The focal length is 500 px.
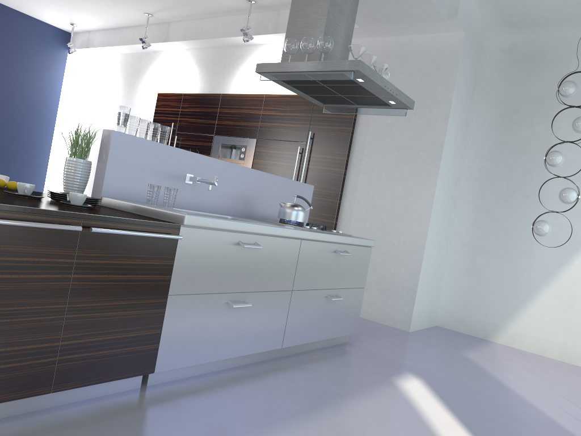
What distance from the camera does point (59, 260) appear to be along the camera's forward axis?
80.2 inches

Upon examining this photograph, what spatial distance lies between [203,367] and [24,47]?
25.7ft

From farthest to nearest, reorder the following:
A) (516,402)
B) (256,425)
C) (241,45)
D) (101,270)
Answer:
1. (241,45)
2. (516,402)
3. (256,425)
4. (101,270)

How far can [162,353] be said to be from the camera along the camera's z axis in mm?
2563

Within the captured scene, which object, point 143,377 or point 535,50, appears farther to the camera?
point 535,50

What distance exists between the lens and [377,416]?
2.75 metres

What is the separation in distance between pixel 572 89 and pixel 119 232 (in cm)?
447

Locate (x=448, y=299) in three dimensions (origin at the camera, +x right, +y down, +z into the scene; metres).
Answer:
(1.87, 0.96, 5.96)

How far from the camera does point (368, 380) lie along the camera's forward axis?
338 centimetres

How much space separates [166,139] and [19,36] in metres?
6.85

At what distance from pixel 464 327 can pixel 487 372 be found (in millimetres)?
1686

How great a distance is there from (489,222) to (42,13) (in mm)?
7655

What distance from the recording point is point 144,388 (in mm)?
2562

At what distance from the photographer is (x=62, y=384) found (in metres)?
2.13

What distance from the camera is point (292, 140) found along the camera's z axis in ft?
20.8

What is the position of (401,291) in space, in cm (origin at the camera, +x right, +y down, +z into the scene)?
(119, 79, 539)

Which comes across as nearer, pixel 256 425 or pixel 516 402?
pixel 256 425

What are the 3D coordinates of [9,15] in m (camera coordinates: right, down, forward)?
(-4.61, -3.32, 8.27)

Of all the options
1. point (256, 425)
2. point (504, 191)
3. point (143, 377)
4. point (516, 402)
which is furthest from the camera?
point (504, 191)

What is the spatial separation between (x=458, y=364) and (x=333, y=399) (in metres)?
1.82

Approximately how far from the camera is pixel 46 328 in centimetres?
204

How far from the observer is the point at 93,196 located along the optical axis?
2.98 metres

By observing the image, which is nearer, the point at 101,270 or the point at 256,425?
the point at 101,270
